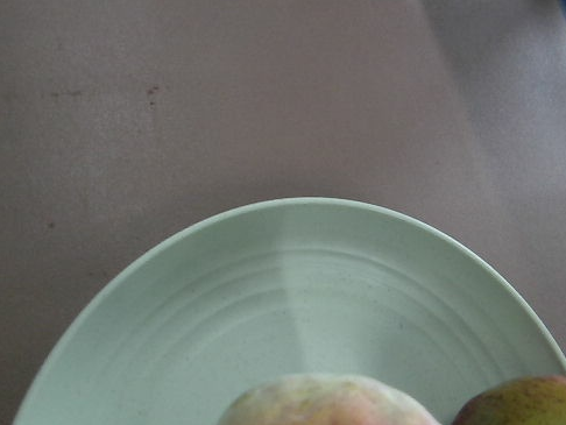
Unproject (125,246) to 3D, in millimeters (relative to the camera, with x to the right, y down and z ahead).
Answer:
(-63, 14, 216)

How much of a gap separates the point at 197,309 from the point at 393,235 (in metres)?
0.087

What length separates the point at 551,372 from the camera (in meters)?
0.226

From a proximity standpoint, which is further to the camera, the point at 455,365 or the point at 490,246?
the point at 490,246

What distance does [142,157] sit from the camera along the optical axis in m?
0.230

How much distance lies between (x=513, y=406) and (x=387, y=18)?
21.1cm

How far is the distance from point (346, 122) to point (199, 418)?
6.01 inches

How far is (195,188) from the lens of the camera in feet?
0.764

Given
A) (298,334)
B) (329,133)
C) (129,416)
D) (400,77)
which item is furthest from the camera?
(400,77)

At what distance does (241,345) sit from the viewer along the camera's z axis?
0.693 ft

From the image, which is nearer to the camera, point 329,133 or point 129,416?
point 129,416

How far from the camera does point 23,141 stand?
217 mm

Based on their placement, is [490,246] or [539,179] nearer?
[490,246]

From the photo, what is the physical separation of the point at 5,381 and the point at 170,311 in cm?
6.1

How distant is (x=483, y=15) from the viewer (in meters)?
0.325

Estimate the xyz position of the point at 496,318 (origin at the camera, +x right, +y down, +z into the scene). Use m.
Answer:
(0.092, 0.045, 0.233)

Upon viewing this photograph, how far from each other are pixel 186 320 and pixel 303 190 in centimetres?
8.2

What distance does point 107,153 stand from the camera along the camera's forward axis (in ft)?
0.741

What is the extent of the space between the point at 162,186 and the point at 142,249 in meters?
0.029

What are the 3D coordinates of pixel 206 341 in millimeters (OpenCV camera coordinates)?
(-29, 49, 206)

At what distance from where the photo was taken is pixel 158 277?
0.632ft

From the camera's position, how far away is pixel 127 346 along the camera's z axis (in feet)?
0.619

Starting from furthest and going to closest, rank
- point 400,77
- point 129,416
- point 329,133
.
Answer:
point 400,77
point 329,133
point 129,416
